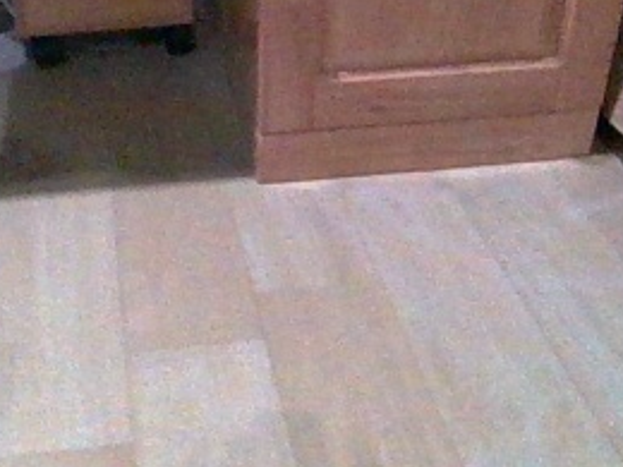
Q1. Find the distance between the spot at pixel column 494, row 314 and the camera. Answer in m. A rough figure will do.
A1. 0.94 m

Q2. Work out which of the spot at pixel column 248, row 427 and the spot at pixel column 451, row 77 is closer to the camera.
A2. The spot at pixel column 248, row 427

Q3. Depth ordering question: the spot at pixel column 27, row 65 in front of the spot at pixel column 295, row 276 relative to the camera? Return a boolean.
A3. False

Q4. Compute the norm of the vector from the spot at pixel column 248, row 427 to the spot at pixel column 295, row 276. Answer in m. A rough figure will do.
A4. 0.20 m

Q5. Distance from the spot at pixel column 377, row 211 to the spot at pixel column 494, row 314, in m? A rough figure will do.
A5. 0.19 m

Q6. what depth is the spot at pixel column 377, row 211 at
Answer in m. A rough figure will do.
A6. 1.06 m

